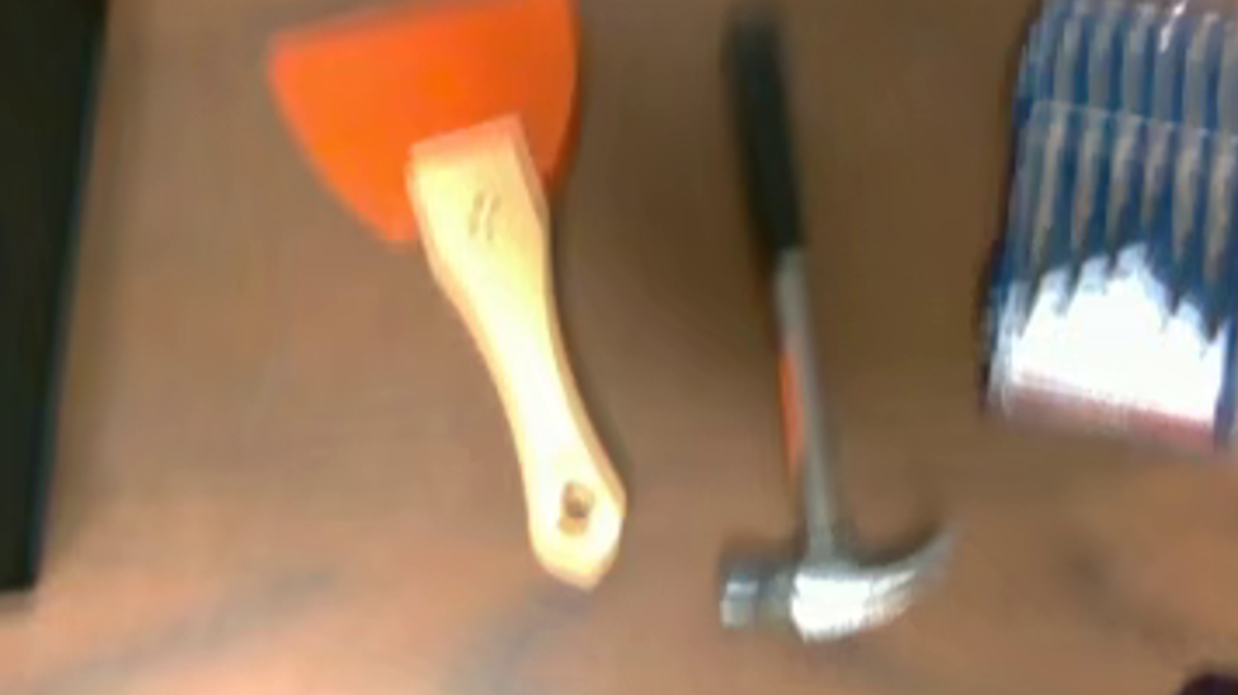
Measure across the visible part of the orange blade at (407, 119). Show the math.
Physical size ≈ 8.5 cm
Endpoints: (305, 147), (577, 74)
Size in pixels = √((577 − 305)² + (147 − 74)²) = 282 px
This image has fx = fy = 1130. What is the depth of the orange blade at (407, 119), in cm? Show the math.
Depth = focal length × physical size / size in pixels = 1130 × 8.5 / 282 = 34.1 cm
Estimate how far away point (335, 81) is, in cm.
34.2
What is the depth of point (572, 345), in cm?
33.3
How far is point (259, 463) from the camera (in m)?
0.329
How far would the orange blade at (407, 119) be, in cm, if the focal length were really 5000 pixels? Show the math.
Depth = focal length × physical size / size in pixels = 5000 × 8.5 / 282 = 150.7 cm
